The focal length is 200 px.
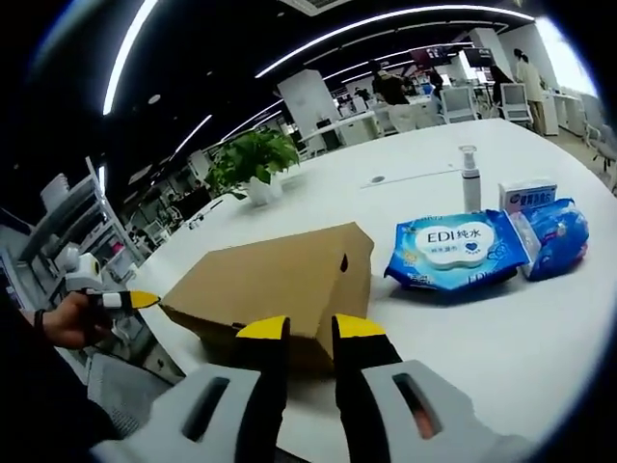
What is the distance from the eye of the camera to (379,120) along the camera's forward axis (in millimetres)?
2611

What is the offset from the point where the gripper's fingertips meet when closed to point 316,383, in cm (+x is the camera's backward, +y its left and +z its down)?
(-4.6, 0.3, 11.4)

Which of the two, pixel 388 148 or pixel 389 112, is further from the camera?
pixel 389 112

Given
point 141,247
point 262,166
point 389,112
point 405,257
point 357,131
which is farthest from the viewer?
point 141,247

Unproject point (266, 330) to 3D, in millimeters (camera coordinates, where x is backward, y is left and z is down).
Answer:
(-92, 22, 52)

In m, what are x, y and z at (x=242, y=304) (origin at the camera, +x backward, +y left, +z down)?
(-0.171, 0.062, 0.070)

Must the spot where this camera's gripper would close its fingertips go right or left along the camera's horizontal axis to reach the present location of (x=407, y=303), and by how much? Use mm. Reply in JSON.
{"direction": "right", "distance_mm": 106}

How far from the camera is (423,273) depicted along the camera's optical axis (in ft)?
0.646

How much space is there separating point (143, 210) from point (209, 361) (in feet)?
22.100

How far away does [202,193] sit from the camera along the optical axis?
2757 millimetres

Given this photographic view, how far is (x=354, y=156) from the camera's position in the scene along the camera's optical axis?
84.3 cm

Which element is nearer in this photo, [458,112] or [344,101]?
[458,112]

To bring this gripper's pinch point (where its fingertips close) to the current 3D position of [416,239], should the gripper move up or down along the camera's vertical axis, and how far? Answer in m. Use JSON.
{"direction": "up", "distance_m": 0.040}

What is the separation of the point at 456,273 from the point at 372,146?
0.843 metres

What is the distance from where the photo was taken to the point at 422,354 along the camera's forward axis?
0.151 metres

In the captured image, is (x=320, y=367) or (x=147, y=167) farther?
(x=147, y=167)

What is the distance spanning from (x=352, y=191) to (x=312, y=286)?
0.430 m

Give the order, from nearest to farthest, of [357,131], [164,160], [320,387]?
1. [320,387]
2. [357,131]
3. [164,160]

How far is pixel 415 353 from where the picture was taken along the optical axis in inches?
6.16

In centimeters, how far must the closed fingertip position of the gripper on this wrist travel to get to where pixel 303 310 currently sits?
2.1

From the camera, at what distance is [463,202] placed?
0.978ft

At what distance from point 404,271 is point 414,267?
0.013 meters

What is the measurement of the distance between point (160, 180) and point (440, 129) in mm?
7036

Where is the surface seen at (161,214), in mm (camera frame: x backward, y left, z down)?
(-5182, 4676, -424)

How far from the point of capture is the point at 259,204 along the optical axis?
2.670 ft

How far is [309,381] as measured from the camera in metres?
0.179

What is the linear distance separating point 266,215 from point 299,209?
5.71 inches
